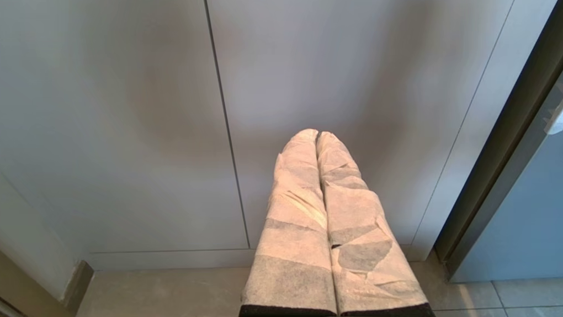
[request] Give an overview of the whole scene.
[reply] A gripper with two fingers wrapped in beige, wrinkled material points toward plain, pale grey panels that look like cabinet doors. The floor in front of them is beige, with tile lines visible at the lower right. A dark vertical gap and part of another grey-blue panel are at the right edge.
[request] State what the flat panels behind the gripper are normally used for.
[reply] They look like cabinet or closet doors, which are used to close off a storage space.
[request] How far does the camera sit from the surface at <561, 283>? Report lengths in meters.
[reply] 1.057 m
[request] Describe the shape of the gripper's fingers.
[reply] Long, tapering toward rounded tips
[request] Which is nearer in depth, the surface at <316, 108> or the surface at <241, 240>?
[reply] The surface at <316, 108>
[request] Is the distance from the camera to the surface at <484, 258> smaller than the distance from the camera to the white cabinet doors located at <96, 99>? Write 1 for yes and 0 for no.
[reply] 0
